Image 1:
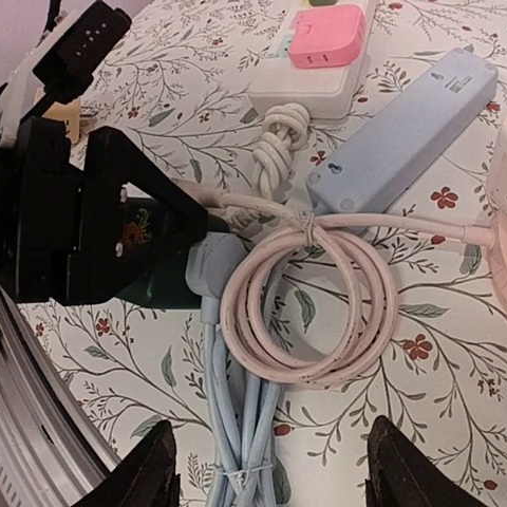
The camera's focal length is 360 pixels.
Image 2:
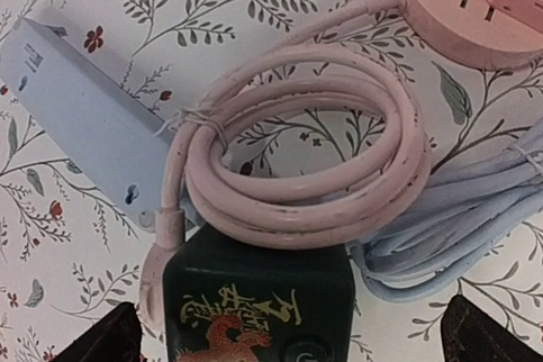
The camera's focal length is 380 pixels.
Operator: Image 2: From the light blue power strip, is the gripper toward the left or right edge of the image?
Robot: right
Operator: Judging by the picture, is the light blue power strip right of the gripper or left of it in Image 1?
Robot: right
